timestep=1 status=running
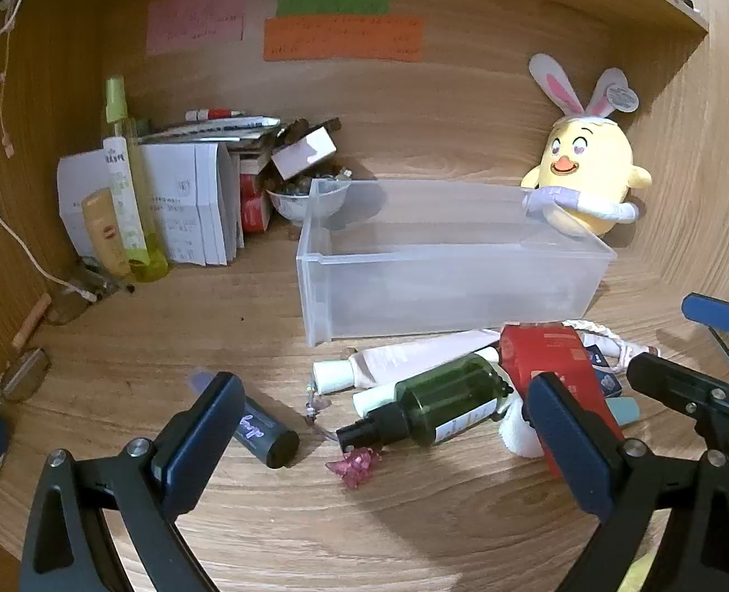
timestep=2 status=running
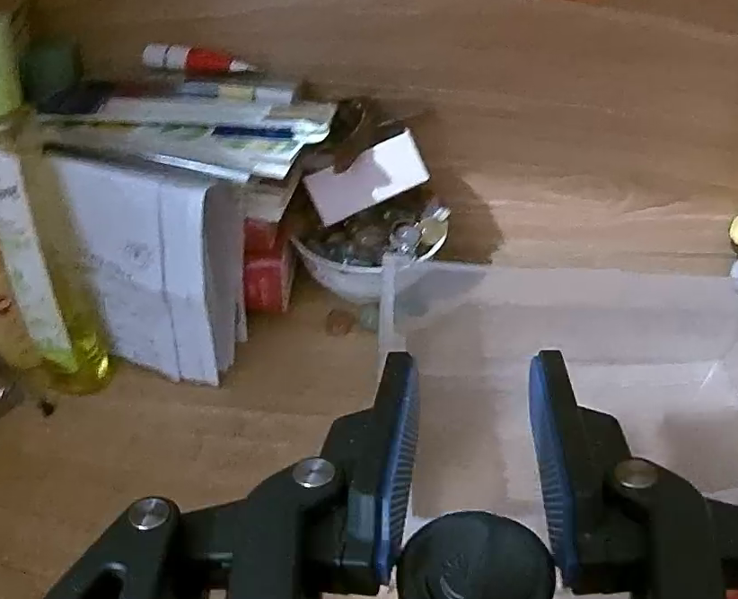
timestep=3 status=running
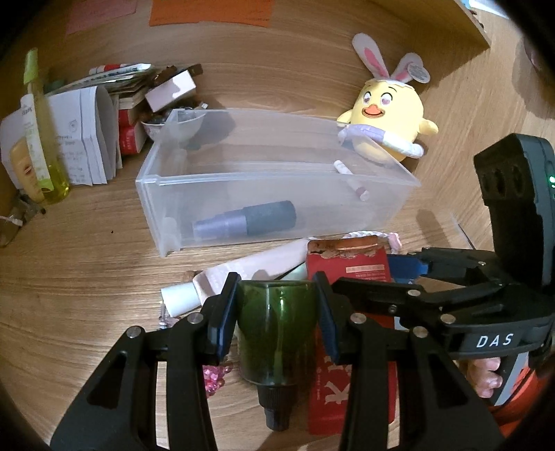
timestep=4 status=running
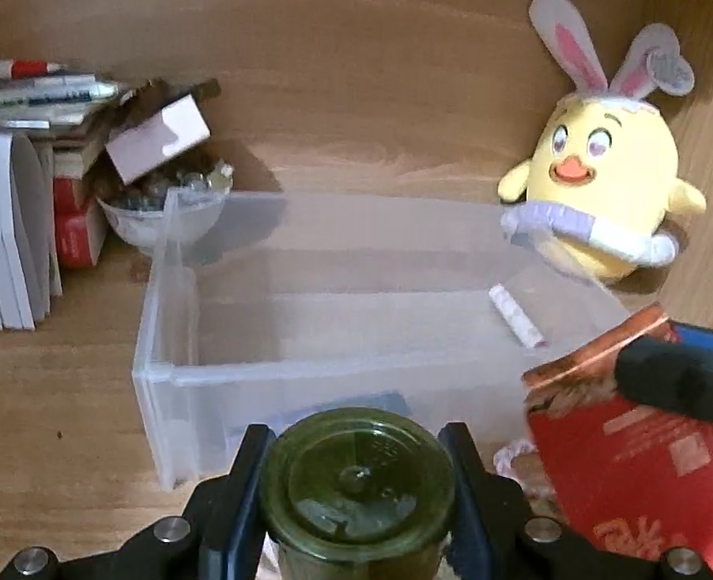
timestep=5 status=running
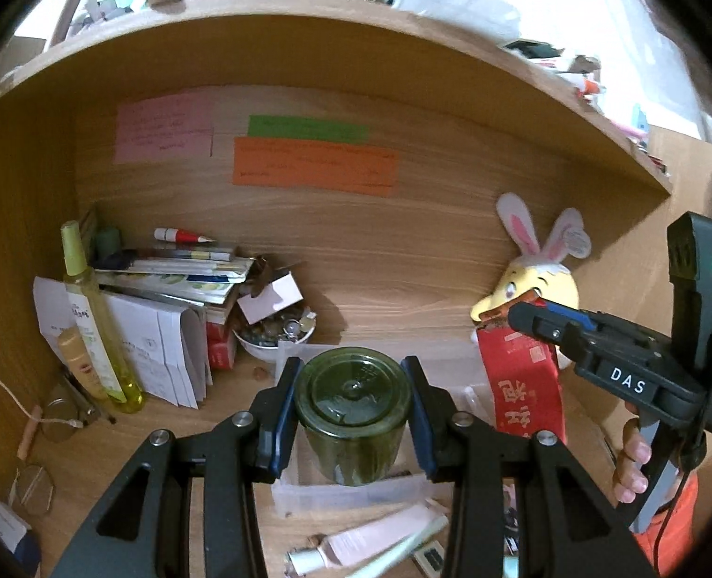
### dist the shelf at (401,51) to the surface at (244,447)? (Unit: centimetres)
approx. 22.7 centimeters

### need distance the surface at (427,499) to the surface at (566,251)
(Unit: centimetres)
approx. 39.6 centimeters

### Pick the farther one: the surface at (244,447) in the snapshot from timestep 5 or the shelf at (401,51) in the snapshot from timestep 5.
the shelf at (401,51) in the snapshot from timestep 5

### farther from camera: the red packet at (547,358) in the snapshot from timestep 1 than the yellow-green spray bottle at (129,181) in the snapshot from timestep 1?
no

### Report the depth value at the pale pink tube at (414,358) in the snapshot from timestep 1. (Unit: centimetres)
approx. 22.9 centimeters

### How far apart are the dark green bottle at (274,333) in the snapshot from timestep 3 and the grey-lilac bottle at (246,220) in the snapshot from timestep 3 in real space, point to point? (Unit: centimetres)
approx. 9.9 centimeters

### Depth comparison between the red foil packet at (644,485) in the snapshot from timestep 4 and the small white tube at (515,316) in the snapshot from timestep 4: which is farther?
the small white tube

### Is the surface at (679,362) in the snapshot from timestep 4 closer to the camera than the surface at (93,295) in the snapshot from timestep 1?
yes

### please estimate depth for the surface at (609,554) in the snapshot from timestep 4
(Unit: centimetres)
approx. 7.0 centimeters

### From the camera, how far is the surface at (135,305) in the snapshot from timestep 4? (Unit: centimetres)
approx. 31.0 centimeters

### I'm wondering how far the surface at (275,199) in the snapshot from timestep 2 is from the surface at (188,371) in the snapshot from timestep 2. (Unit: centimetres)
approx. 11.5 centimeters

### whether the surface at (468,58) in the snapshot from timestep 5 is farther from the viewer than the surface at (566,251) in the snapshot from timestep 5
no

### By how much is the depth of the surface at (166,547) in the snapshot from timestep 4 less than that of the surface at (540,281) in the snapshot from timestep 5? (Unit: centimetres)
28.0 centimeters

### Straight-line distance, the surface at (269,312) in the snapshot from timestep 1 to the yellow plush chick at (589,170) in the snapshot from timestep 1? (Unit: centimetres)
approx. 40.6 centimeters

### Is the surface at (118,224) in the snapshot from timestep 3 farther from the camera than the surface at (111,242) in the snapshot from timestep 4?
no

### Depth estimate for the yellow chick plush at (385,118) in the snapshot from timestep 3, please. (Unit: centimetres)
approx. 30.1 centimeters

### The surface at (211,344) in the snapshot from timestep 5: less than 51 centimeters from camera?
yes

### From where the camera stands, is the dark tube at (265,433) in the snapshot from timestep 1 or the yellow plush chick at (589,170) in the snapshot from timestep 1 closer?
the dark tube

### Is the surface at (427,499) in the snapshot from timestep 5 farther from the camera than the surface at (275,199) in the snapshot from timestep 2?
no

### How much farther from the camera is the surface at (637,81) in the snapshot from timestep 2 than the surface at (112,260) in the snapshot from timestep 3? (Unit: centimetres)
20.7 centimeters

